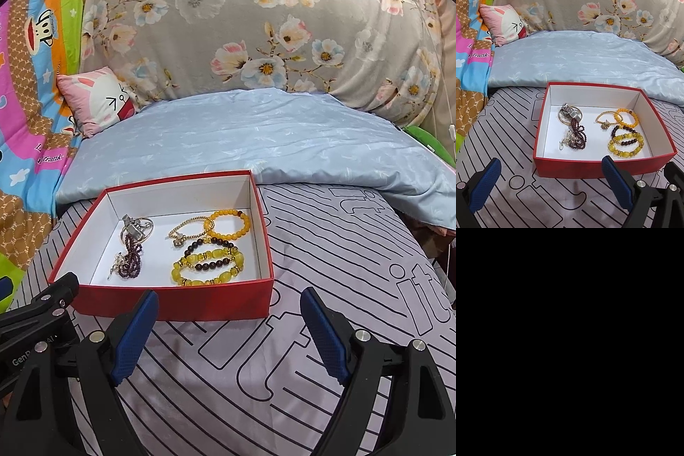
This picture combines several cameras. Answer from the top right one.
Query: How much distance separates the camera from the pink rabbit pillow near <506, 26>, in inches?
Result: 24.2 in
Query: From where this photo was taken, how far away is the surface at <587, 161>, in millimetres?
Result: 141 mm
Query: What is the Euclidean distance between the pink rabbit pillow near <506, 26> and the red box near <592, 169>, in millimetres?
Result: 894 mm
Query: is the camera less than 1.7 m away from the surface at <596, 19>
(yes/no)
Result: yes
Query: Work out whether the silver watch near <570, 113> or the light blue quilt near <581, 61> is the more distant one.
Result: the light blue quilt
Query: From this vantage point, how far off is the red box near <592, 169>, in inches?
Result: 6.2 in
